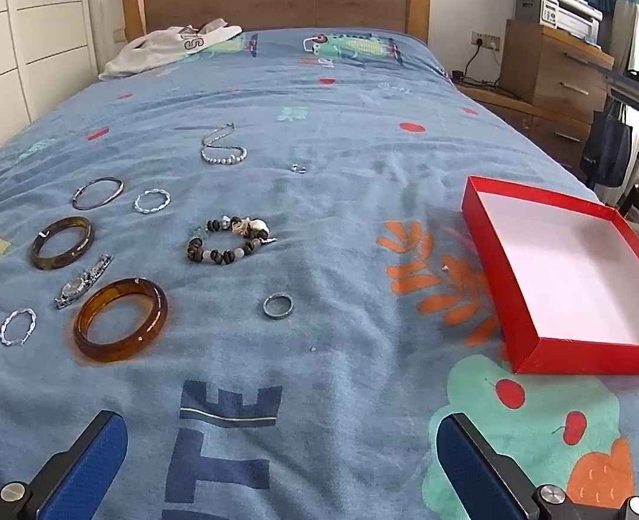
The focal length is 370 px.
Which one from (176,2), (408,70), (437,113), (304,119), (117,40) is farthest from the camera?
(117,40)

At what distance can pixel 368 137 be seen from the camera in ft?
1.692

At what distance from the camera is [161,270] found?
0.276 m

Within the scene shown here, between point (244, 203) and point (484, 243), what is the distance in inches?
8.70

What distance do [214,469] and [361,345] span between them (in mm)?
116

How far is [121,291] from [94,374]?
0.079 m

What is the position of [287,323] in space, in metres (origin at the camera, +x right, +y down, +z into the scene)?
(-0.021, 0.041, 0.236)

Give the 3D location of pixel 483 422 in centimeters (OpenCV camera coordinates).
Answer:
(9.7, 8.9, 18.0)

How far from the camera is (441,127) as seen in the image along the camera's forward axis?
59.6 centimetres

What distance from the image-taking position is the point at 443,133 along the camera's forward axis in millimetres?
566

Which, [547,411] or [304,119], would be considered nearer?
[547,411]

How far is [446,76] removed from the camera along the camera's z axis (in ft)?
4.242

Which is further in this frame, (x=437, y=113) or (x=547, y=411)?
(x=437, y=113)

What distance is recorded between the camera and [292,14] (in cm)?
153.2

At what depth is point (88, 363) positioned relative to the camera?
0.205 m

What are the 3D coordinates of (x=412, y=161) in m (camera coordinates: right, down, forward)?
(0.119, -0.127, 0.447)

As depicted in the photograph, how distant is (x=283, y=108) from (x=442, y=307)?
504 mm

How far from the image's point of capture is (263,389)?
0.658 feet

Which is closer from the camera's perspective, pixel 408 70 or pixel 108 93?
pixel 108 93

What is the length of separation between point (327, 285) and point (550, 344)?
157mm

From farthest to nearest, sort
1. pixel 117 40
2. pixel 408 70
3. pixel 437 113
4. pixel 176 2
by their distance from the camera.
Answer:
pixel 117 40, pixel 176 2, pixel 408 70, pixel 437 113

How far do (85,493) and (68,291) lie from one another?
257 mm

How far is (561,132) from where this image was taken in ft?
4.862
